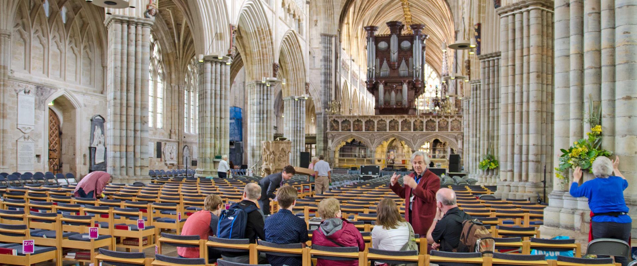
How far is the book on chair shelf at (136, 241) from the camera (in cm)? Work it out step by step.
Opposite edges: (122, 242), (148, 241)
True span ≈ 36.3 cm
Apparent span = sqrt((148 - 122)^2 + (242 - 241)^2) = 26 px
Focal length ≈ 500 px
Depth = focal length * true span / apparent span = 500 * 36.3 / 26 = 698.1 cm
